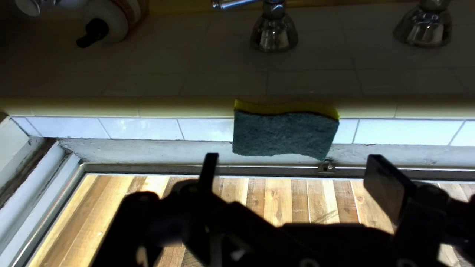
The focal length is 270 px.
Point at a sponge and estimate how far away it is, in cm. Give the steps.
Pixel: (289, 128)
Edges: (234, 126), (336, 132)
Span in the image = sqrt((336 - 234)**2 + (132 - 126)**2) = 102 px
Real span ~ 11.4 cm
Depth = focal length * real span / span in the image = 270 * 11.4 / 102 = 30.2 cm
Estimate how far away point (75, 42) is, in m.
0.47
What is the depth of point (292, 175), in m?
0.44
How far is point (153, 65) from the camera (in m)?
0.39
